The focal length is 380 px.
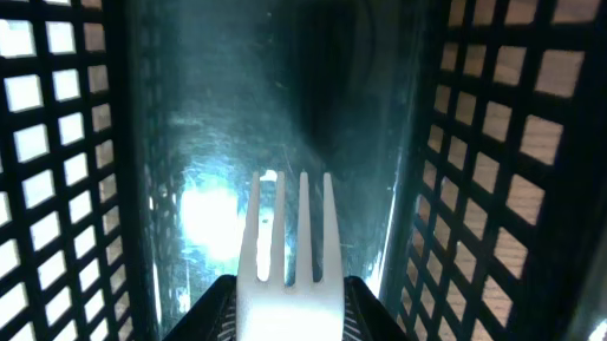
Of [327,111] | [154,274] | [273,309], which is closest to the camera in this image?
[273,309]

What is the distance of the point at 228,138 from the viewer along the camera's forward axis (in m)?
0.143

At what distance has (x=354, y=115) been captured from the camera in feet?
0.462

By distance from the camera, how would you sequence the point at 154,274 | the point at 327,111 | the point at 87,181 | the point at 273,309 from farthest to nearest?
the point at 154,274 > the point at 327,111 > the point at 87,181 > the point at 273,309

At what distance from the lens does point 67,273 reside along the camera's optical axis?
111mm

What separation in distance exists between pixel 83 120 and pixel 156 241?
6.4cm

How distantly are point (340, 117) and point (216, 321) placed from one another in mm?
86

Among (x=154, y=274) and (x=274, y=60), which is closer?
(x=274, y=60)

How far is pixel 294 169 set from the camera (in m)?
0.147

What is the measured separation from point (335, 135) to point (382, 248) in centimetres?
5.1

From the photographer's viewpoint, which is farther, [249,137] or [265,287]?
[249,137]

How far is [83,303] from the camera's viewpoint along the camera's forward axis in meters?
0.120

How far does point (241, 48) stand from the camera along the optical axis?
0.435 ft

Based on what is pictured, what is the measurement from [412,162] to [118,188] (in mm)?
108

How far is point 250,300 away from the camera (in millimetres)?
91

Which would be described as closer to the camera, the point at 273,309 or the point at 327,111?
the point at 273,309

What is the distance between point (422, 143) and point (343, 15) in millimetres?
52

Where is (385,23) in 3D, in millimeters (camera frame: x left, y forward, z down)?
(-28, 130, -50)

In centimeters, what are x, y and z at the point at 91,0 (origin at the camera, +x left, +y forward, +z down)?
(6.3, 11.0, -5.1)

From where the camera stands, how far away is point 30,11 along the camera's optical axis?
0.287 feet

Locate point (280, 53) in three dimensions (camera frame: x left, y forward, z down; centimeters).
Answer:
(0.8, 13.3, -4.1)

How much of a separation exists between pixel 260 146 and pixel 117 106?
5.2 cm

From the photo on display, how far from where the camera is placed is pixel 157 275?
163mm
